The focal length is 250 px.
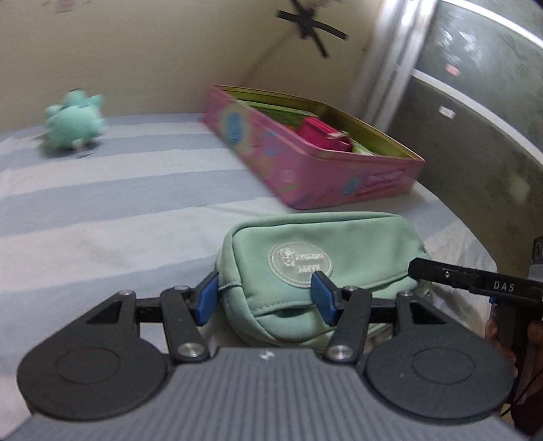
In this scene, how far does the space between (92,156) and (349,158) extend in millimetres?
291

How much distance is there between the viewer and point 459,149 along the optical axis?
1.505ft

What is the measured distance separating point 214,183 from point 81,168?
0.497 ft

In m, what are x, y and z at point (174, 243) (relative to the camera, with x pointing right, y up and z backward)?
(-0.068, -0.018, -0.181)

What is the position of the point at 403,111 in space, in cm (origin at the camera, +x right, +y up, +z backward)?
(36.8, 28.6, -55.7)

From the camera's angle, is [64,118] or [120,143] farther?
[120,143]

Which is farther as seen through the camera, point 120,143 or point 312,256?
point 120,143

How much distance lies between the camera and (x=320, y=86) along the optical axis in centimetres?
58.9

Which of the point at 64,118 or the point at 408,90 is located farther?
the point at 408,90

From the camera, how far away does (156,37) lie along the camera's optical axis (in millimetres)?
317

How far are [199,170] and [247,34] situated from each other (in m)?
0.338

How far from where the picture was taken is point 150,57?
33.7 centimetres

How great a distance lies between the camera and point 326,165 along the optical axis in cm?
24.3

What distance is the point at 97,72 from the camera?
29.7cm

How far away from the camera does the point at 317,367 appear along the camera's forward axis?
5.4 cm

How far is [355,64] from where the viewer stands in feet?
1.957

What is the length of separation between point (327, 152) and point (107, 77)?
1.232ft

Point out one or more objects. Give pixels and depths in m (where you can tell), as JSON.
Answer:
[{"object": "little green plush toy", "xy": [73, 122], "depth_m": 0.219}, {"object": "green pouch", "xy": [325, 267]}, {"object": "striped bed", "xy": [101, 203], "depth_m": 0.189}, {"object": "pink tin box", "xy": [305, 169], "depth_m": 0.244}]
